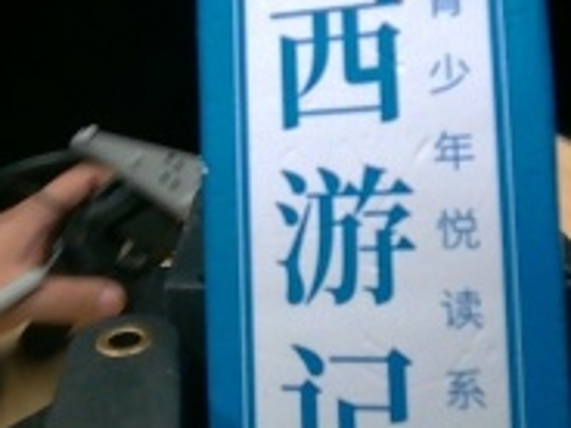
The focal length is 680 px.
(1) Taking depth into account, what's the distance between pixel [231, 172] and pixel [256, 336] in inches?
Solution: 0.7
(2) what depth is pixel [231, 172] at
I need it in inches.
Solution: 2.8
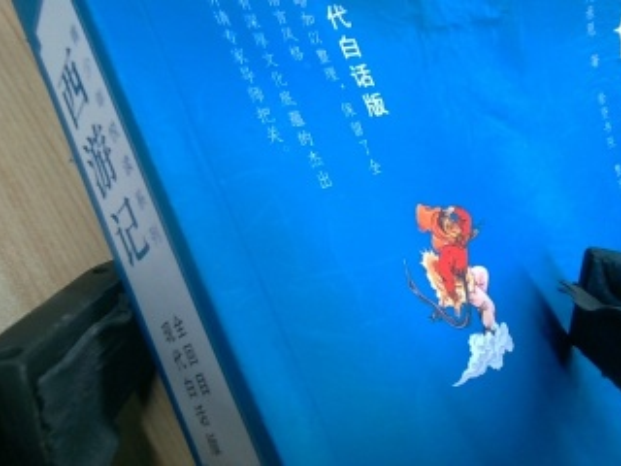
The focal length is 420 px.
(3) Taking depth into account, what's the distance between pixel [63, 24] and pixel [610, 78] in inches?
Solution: 4.6
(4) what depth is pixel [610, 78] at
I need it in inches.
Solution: 3.9
